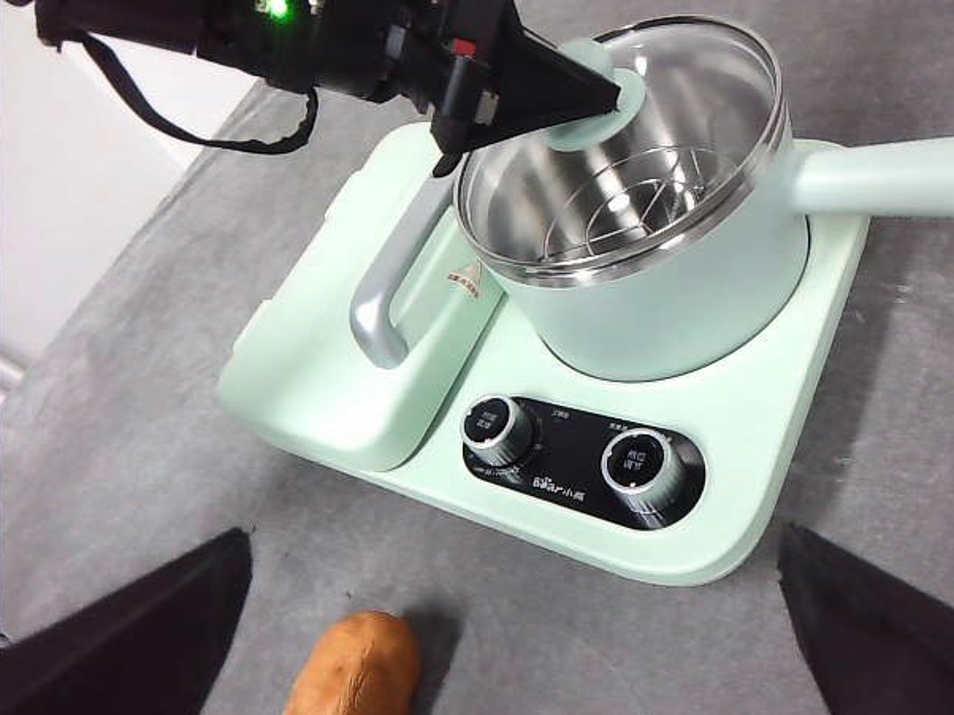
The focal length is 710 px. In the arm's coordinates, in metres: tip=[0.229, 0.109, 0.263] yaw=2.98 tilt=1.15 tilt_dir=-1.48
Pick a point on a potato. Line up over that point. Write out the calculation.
Potato: at (351, 695)
Going straight down, the gripper lands: below the picture
Gap right in the picture ≈ -0.187 m
Gap up in the picture ≈ 0.052 m
Picture right, in the arm's axes = (cos(yaw), sin(yaw)) = (cos(2.98), sin(2.98)) = (-0.987, 0.161)
Picture up, in the arm's axes = (-sin(yaw), cos(yaw)) = (-0.161, -0.987)
Move = gap right × picture right + gap up × picture up = -0.187 × (-0.987, 0.161) + 0.052 × (-0.161, -0.987) = (0.176, -0.081) m
Target = tip + move = (0.229, 0.109) + (0.176, -0.081) = (0.405, 0.028) m
Distance to move = √(0.176² + (-0.081)²) = 0.194 m
Lined up already (within 0.02 m)? 0.194 ≥ 0.02, so no
